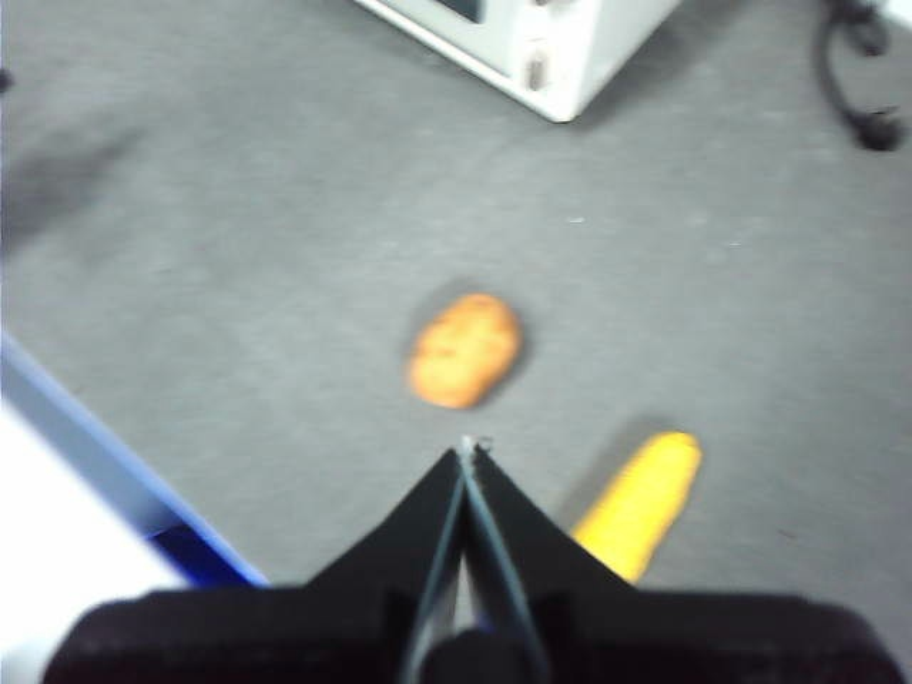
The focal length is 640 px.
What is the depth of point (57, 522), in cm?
43.7
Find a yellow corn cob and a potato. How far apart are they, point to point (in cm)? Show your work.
Yellow corn cob: at (637, 506), depth ≈ 41.8 cm
Potato: at (466, 348), depth ≈ 44.4 cm
Offset in the image plane ≈ 15.1 cm
Depth offset = 44.4 - 41.8 = 2.6 cm
Total distance = √(offset in the image plane² + depth offset²) = √(15.1² + 2.6²) = 15.3 cm
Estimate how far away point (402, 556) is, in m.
0.086
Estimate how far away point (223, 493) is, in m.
0.449
